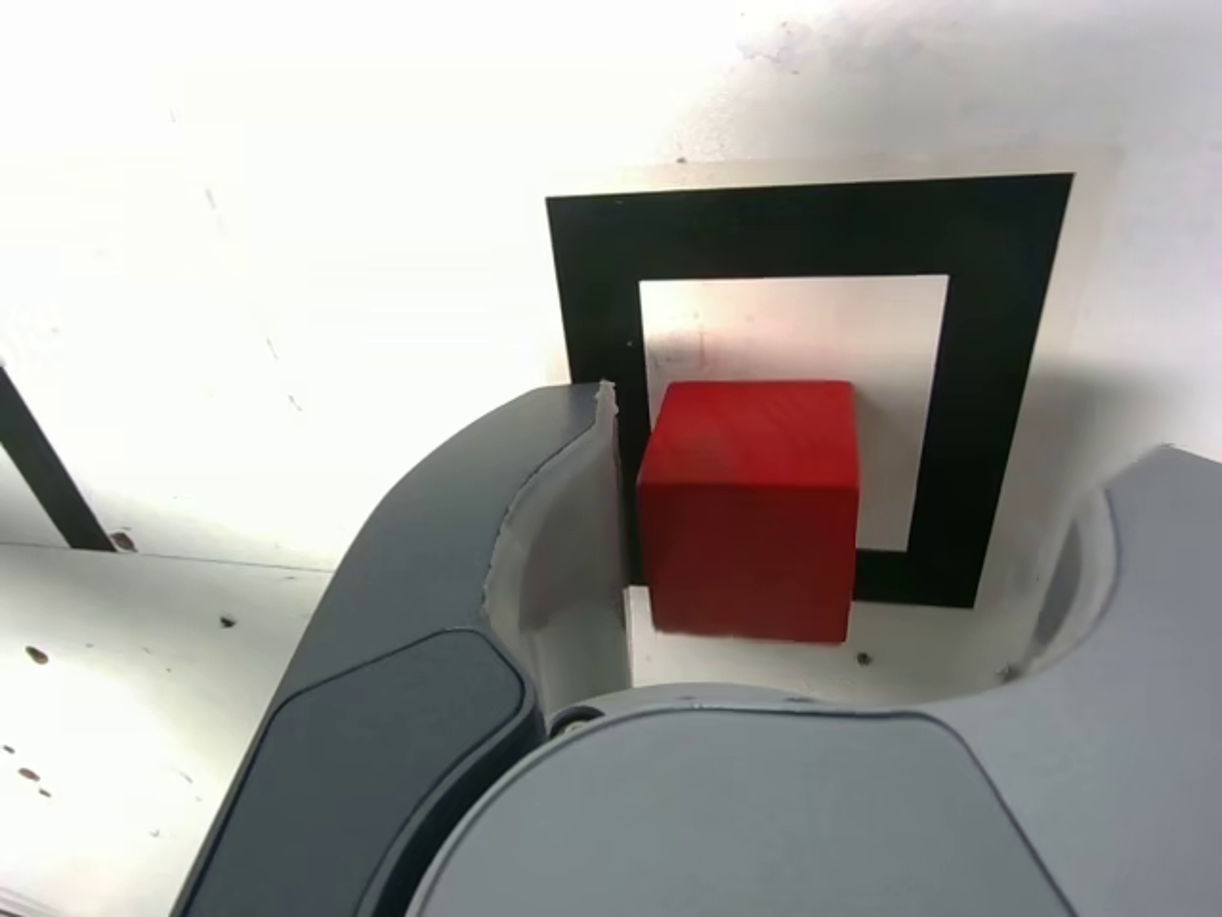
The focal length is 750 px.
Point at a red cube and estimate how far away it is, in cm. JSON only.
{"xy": [749, 469], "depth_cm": 13.3}
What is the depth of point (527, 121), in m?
0.144
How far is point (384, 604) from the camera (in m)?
0.080
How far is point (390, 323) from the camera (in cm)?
17.6
